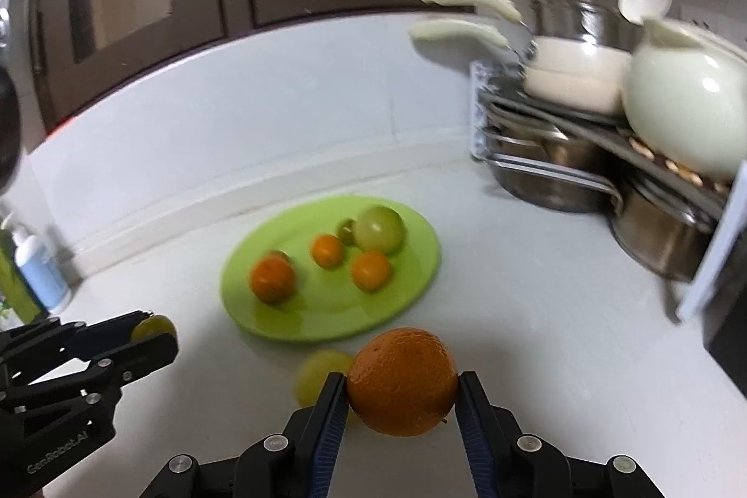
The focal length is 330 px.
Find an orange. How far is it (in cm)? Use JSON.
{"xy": [401, 381], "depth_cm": 10.4}
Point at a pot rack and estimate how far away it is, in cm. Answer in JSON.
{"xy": [494, 83], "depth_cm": 41.1}
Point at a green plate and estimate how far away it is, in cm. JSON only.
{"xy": [326, 307], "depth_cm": 28.6}
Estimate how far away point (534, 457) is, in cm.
6.9
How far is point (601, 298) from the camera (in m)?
0.28
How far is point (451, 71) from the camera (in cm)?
42.3
